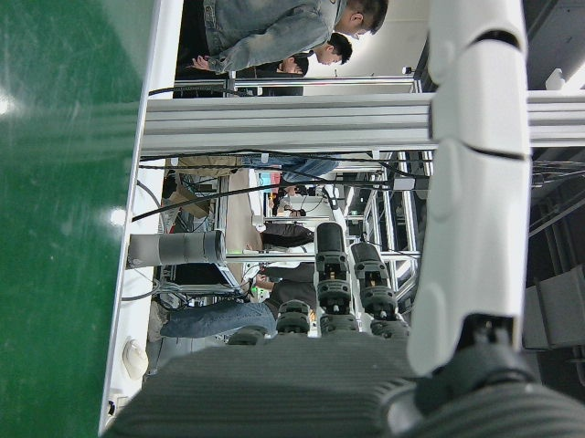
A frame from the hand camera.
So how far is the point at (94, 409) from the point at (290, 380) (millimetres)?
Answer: About 224 millimetres.
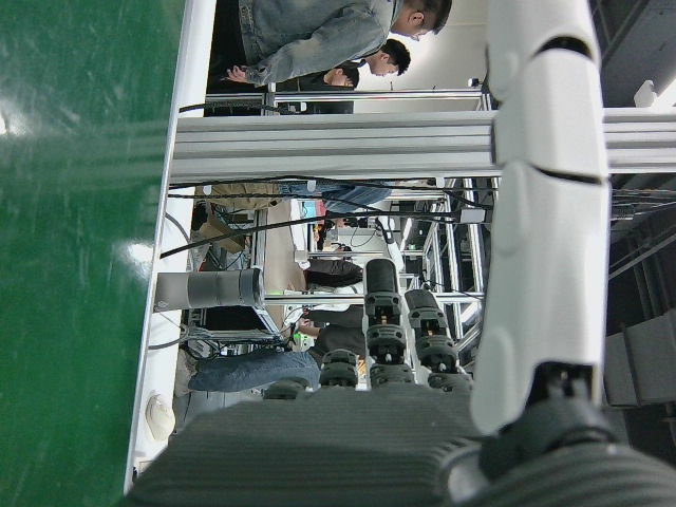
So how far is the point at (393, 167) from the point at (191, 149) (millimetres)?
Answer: About 201 millimetres.
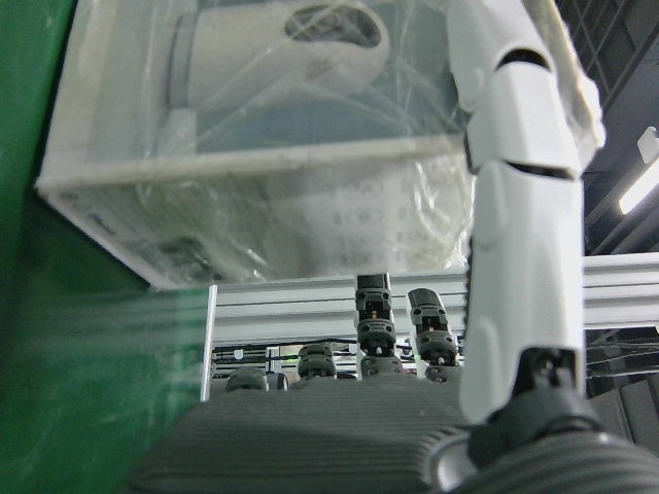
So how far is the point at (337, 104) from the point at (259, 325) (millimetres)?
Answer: About 334 millimetres.
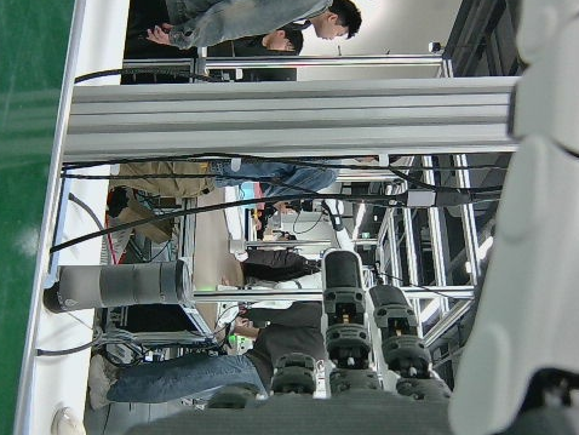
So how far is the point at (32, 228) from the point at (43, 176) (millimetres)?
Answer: About 31 millimetres.
